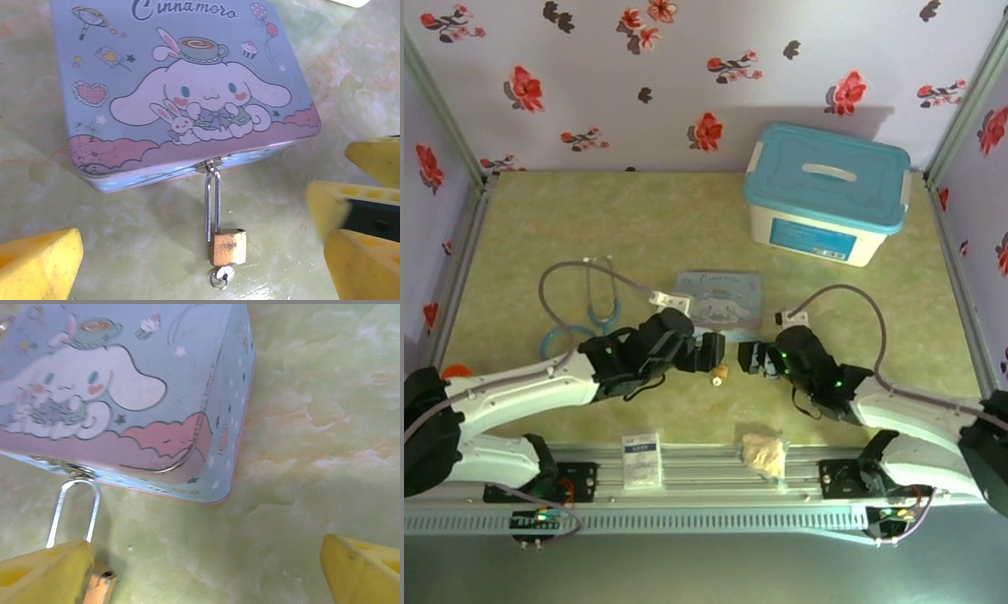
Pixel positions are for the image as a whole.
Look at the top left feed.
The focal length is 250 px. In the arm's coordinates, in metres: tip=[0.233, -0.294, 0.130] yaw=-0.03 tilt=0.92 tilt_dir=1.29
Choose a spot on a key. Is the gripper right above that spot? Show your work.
Key: pixel (222, 276)
Going straight down, the gripper lands at: (157, 235)
Gap right in the image ≈ 0.055 m
Gap up in the image ≈ -0.031 m
Image right, in the arm's axes = (cos(yaw), sin(yaw)) = (cos(-0.03), sin(-0.03)) = (1.000, -0.030)
Image up, in the arm's axes = (-sin(yaw), cos(yaw)) = (0.030, 1.000)
Move = gap right · image right + gap up · image up = 0.055 · (1.000, -0.030) + (-0.031) · (0.030, 1.000) = (0.054, -0.033) m
Goal = tip + move = (0.233, -0.294) + (0.054, -0.033) = (0.287, -0.327) m
Length of the move = √(0.054² + (-0.033)²) = 0.063 m
Lined up (within 0.02 m)? 0.063 ≥ 0.02, so no
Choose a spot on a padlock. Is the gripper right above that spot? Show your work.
Padlock: pixel (228, 248)
Going straight down, the gripper lands at: (157, 235)
Gap right in the image ≈ 0.054 m
Gap up in the image ≈ -0.008 m
Image right, in the arm's axes = (cos(yaw), sin(yaw)) = (cos(-0.03), sin(-0.03)) = (1.000, -0.030)
Image up, in the arm's axes = (-sin(yaw), cos(yaw)) = (0.030, 1.000)
Move = gap right · image right + gap up · image up = 0.054 · (1.000, -0.030) + (-0.008) · (0.030, 1.000) = (0.054, -0.010) m
Goal = tip + move = (0.233, -0.294) + (0.054, -0.010) = (0.287, -0.304) m
Length of the move = √(0.054² + (-0.010)²) = 0.055 m
Lined up (within 0.02 m)? 0.055 ≥ 0.02, so no
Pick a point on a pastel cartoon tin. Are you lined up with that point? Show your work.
Pastel cartoon tin: pixel (187, 87)
Going straight down, the gripper lands at: (157, 235)
Gap right in the image ≈ 0.001 m
Gap up in the image ≈ 0.090 m
Image right, in the arm's axes = (cos(yaw), sin(yaw)) = (cos(-0.03), sin(-0.03)) = (1.000, -0.030)
Image up, in the arm's axes = (-sin(yaw), cos(yaw)) = (0.030, 1.000)
Move = gap right · image right + gap up · image up = 0.001 · (1.000, -0.030) + 0.090 · (0.030, 1.000) = (0.004, 0.090) m
Goal = tip + move = (0.233, -0.294) + (0.004, 0.090) = (0.237, -0.204) m
Length of the move = √(0.004² + 0.090²) = 0.090 m
Lined up (within 0.02 m)? 0.090 ≥ 0.02, so no
